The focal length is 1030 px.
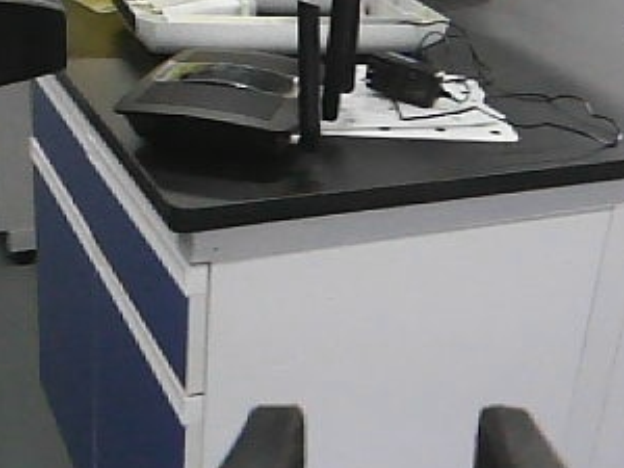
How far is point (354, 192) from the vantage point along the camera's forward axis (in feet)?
3.350

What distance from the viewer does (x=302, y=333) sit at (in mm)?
1084

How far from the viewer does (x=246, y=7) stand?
1.516 metres

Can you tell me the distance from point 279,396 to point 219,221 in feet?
0.759

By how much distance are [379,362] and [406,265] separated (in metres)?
0.123

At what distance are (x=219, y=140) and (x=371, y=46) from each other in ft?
1.240

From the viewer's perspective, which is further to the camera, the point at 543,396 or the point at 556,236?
the point at 543,396

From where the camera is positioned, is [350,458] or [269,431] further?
[350,458]

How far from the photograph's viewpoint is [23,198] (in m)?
2.426

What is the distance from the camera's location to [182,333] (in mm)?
1060

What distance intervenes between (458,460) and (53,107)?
787 mm

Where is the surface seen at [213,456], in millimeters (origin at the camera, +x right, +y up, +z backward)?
(-103, -238, -1108)

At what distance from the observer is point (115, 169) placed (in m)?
1.211

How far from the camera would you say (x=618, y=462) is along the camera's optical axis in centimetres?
141.0

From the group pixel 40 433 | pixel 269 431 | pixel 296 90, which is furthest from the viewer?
pixel 40 433

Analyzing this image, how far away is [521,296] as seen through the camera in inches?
46.86

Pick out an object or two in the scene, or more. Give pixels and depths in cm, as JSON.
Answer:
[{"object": "island bench", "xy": [556, 78], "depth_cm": 146.1}]

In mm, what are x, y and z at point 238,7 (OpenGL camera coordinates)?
(-105, 330, -1508)
